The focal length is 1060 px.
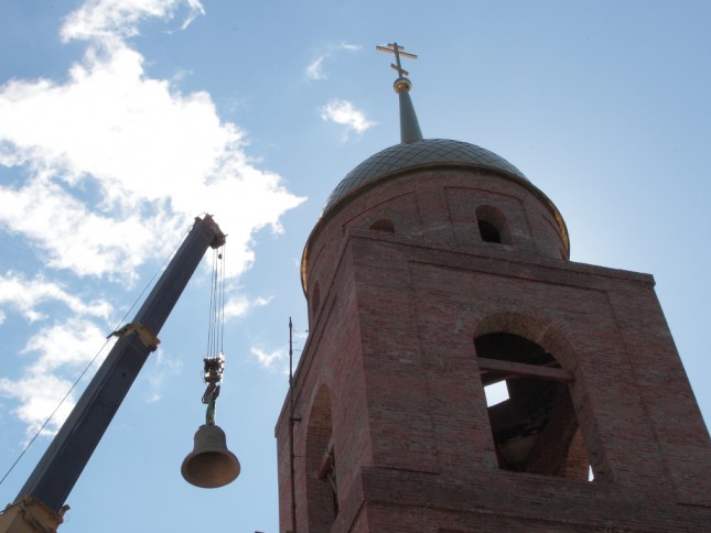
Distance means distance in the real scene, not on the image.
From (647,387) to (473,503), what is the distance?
332cm

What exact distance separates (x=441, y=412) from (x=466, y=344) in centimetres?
123

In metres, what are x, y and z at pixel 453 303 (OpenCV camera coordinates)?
(1.18, 0.45, 13.00)

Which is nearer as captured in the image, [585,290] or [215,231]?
[585,290]

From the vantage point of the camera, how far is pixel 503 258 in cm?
1387

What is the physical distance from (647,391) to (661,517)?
1956 millimetres

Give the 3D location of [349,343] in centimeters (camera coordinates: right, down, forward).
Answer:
(-7, 90, 1249)

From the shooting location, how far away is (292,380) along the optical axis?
50.4 feet

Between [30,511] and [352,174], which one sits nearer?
[30,511]

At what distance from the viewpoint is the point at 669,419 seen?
12477 millimetres

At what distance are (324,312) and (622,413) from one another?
398 centimetres

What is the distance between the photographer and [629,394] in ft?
41.4

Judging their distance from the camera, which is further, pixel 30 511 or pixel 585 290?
pixel 585 290

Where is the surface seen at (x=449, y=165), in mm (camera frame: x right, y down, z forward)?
(1412, -1524, 16204)

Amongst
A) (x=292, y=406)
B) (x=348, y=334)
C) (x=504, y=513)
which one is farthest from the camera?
(x=292, y=406)

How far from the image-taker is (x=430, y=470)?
10.8 metres

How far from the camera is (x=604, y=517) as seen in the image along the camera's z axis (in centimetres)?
1092

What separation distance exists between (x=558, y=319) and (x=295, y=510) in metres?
4.20

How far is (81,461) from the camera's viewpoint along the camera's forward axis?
41.8ft

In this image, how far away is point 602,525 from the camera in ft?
35.5

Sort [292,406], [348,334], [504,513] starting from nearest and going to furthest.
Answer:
[504,513] < [348,334] < [292,406]

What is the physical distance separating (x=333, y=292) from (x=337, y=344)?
91cm

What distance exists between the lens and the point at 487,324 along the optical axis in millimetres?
13249
